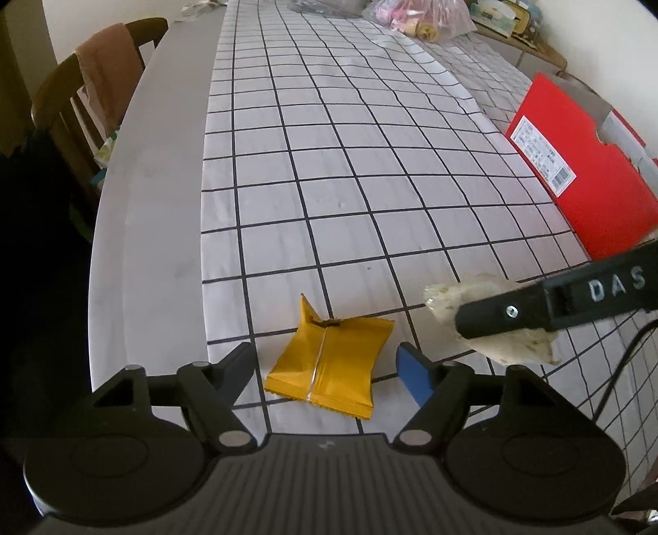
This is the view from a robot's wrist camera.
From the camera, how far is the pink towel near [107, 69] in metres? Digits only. 0.416
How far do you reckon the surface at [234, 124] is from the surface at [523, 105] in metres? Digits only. 0.320
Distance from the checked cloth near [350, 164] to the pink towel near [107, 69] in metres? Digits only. 0.616
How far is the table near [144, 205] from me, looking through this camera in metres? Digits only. 0.202
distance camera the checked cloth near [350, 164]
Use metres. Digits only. 0.244
